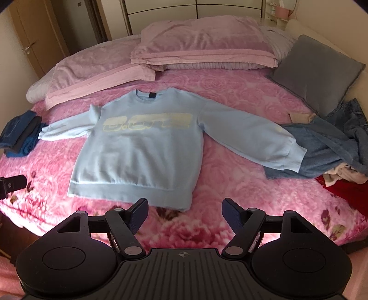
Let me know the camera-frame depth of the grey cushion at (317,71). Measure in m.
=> 0.528 meters
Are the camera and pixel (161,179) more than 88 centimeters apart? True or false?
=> false
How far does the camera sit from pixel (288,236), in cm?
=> 6.1 centimeters
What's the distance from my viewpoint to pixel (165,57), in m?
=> 0.779 meters
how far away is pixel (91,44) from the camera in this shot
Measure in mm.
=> 2680 millimeters
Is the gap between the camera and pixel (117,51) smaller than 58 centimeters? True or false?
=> false
